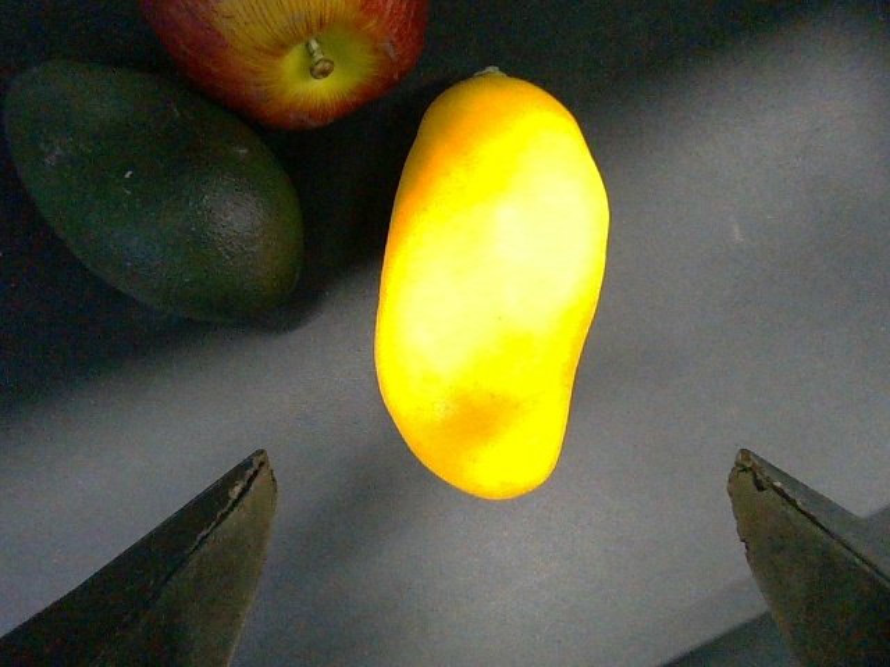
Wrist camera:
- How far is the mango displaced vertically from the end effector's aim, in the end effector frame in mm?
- Jog 15 millimetres up.
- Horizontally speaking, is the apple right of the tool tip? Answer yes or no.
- No.
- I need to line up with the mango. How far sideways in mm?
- 3 millimetres right or so.
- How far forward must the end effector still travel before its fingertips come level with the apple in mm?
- 82 millimetres.
